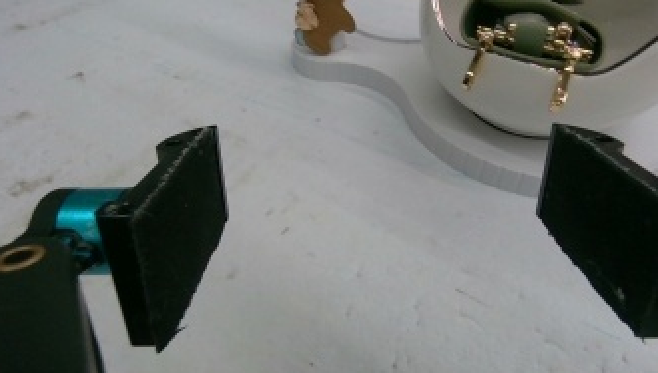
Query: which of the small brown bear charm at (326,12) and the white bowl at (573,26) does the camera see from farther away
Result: Probably the small brown bear charm.
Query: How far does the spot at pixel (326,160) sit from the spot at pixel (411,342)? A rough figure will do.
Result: approx 11 cm
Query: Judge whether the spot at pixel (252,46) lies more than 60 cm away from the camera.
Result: Nope.
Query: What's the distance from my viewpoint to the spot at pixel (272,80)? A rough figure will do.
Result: Depth: 30 cm.
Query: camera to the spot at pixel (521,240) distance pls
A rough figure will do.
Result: Depth: 20 cm.
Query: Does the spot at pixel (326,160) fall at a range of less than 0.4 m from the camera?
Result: Yep.
